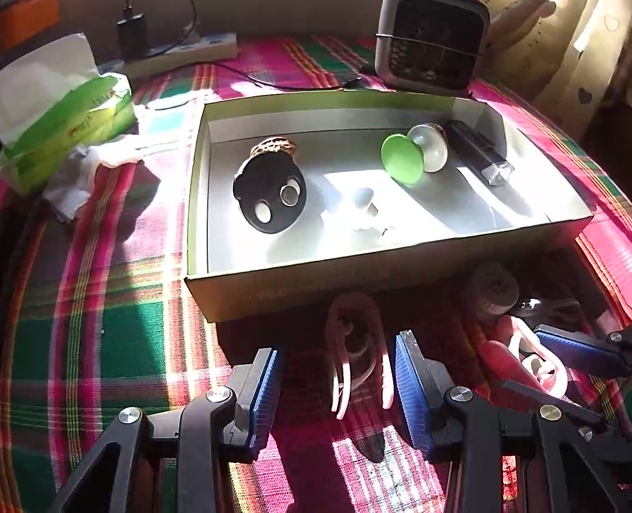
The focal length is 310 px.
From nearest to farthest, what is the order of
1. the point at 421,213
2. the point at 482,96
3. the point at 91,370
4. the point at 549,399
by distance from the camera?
the point at 549,399
the point at 91,370
the point at 421,213
the point at 482,96

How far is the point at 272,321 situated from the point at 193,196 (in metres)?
0.068

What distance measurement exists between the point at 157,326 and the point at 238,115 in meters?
0.150

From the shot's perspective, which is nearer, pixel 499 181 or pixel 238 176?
pixel 238 176

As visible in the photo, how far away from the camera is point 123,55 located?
11.97 inches

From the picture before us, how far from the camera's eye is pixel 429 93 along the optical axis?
0.289 meters

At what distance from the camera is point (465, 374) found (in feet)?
0.393

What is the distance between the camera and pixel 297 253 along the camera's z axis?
15.3 cm

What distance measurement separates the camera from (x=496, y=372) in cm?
11.5

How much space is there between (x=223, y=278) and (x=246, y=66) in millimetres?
339

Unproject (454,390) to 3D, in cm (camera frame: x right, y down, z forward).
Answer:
(3.8, 3.8, 7.4)

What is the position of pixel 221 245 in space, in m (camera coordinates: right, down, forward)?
(-0.049, -0.006, 0.153)

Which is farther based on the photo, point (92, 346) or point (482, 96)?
point (482, 96)

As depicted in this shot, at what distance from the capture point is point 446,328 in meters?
0.134

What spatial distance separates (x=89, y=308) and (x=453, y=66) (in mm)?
371

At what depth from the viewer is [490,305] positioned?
123mm

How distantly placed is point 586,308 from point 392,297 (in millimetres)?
139

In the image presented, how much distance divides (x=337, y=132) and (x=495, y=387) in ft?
0.658

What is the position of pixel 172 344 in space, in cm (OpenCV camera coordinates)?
(-6.5, 3.9, 12.3)

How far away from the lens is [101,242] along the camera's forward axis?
0.154m

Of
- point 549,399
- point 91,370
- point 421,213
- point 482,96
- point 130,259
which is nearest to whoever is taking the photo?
point 549,399

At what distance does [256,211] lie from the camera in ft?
0.472

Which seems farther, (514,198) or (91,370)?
(514,198)
